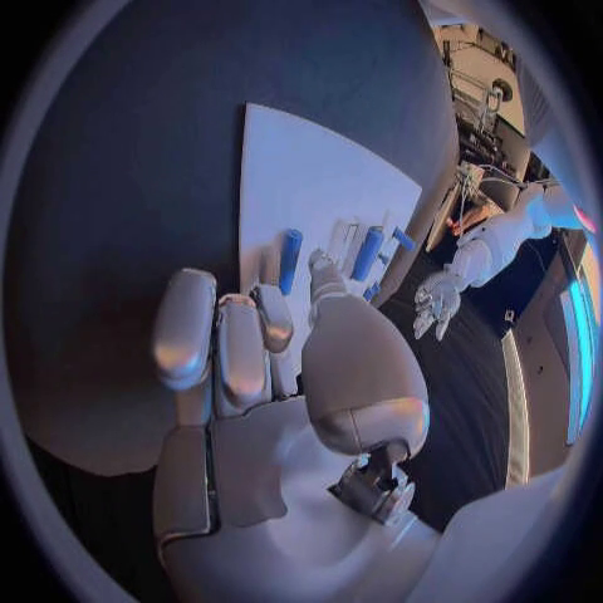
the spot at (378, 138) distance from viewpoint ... 13.9cm
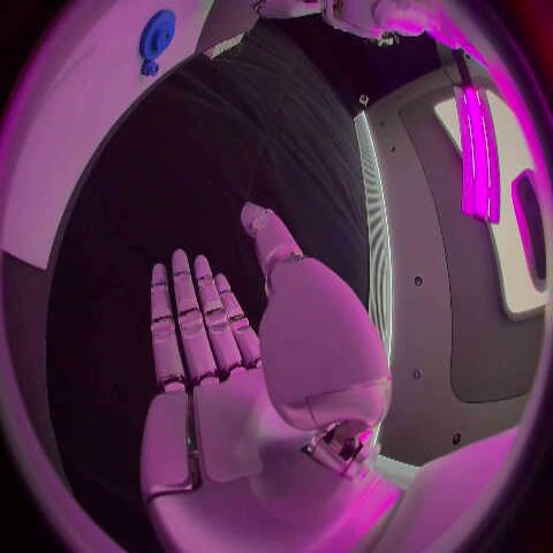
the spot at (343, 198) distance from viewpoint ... 122.4cm
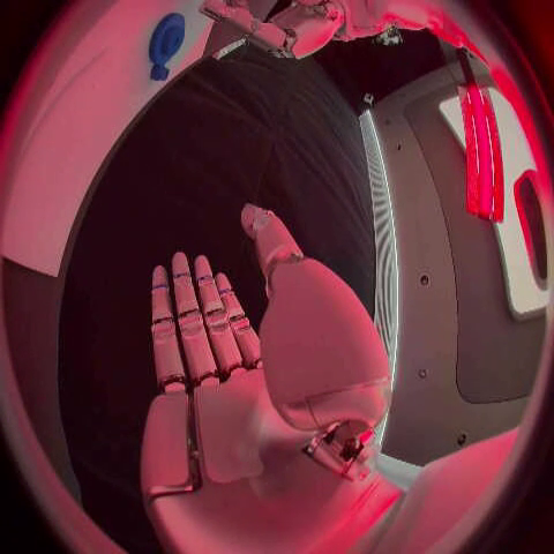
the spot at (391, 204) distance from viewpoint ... 145.2cm
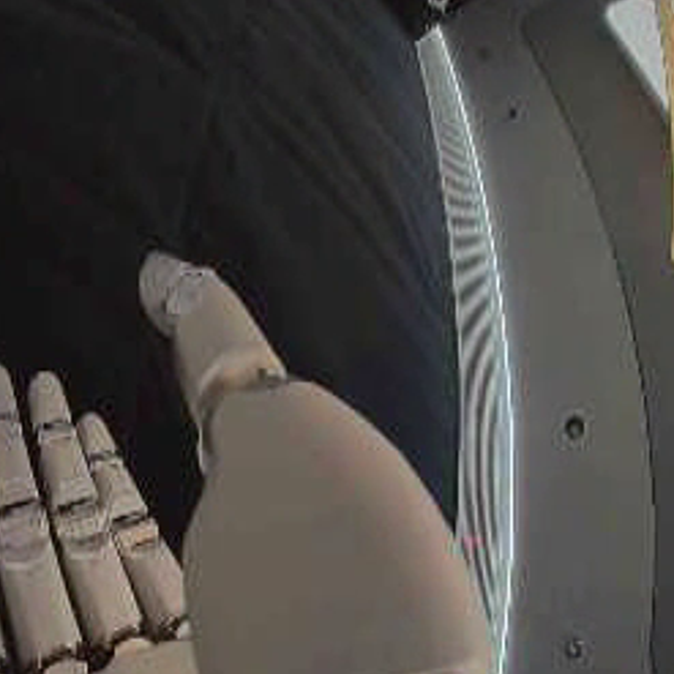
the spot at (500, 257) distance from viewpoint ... 188.8cm
